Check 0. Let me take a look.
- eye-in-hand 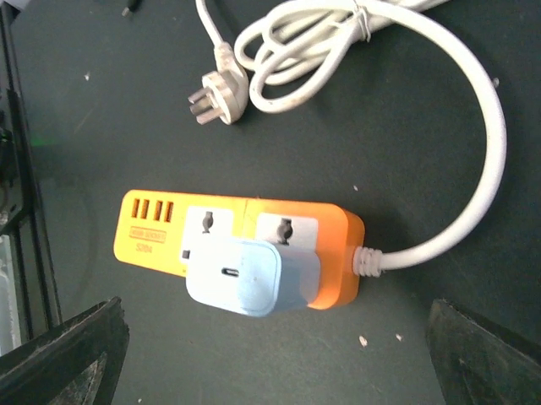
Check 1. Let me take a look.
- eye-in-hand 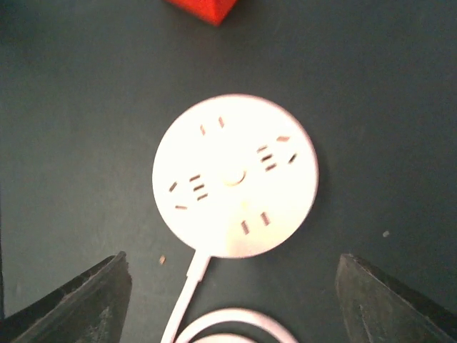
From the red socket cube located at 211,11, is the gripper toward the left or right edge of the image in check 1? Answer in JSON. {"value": "right"}
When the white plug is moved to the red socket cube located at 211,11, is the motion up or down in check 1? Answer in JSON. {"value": "up"}
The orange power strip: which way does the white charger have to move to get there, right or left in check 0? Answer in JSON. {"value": "left"}
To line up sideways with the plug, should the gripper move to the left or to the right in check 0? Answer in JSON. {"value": "left"}
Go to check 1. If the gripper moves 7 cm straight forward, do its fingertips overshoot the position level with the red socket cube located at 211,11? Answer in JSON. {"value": false}
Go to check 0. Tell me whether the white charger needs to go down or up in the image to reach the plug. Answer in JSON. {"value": "up"}
